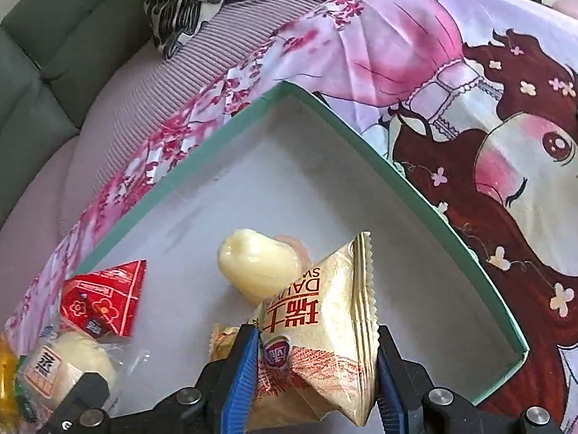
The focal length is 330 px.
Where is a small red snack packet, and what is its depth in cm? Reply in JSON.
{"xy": [97, 302], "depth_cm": 20.3}
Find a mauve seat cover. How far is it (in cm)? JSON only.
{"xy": [146, 91], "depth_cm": 43.1}
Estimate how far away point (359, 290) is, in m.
0.113
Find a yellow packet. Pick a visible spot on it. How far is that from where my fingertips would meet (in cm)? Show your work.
Where the fingertips would meet: at (312, 337), depth ≈ 12.9 cm
Yellow packet: at (318, 329), depth ≈ 10.4 cm
Ahead = object depth − fingertip depth = 10.4 − 12.9 = -2.5 cm
Right of the fingertips ≈ 0.1 cm
Down from the fingertips ≈ -1.0 cm
Straight-line distance = √(ahead² + right² + down²) = √((-2.5)² + 0.1² + (-1.0)²) = 2.7 cm
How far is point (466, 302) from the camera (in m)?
0.129
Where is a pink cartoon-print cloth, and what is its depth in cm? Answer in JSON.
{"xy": [465, 84], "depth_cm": 18.2}
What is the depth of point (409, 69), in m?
0.212
